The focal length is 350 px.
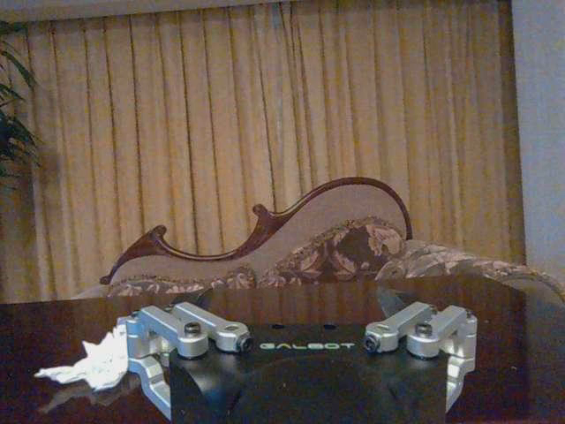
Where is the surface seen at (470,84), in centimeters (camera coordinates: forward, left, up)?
(236.7, -133.0, 89.8)

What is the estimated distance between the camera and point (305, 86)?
7.819ft

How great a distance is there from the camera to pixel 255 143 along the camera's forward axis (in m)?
2.363

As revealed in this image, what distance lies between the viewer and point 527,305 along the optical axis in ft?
1.672

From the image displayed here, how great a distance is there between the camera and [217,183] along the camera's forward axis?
94.62 inches

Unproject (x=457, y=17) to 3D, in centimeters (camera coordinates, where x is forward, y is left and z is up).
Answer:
(236.4, -123.8, 136.2)

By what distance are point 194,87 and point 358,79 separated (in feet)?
3.728

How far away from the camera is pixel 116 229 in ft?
7.971

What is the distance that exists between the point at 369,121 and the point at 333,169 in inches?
16.35

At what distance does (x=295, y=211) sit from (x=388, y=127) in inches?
40.29

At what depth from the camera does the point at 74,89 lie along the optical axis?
2.387m

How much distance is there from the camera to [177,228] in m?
2.424

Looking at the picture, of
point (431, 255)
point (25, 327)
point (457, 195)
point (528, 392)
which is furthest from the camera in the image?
point (457, 195)

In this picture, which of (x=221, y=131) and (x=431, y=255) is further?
(x=221, y=131)

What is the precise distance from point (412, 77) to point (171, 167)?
1783 millimetres

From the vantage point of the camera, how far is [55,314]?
61.9 centimetres

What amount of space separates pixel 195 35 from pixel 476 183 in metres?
2.197

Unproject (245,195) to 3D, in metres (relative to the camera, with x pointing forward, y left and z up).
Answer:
(2.407, 0.227, 0.129)

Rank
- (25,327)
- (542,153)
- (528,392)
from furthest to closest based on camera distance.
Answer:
(542,153) > (25,327) > (528,392)

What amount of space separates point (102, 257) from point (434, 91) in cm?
260.6

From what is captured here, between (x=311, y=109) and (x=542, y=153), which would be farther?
(x=311, y=109)

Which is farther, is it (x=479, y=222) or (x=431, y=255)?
(x=479, y=222)

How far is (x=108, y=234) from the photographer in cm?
243.2
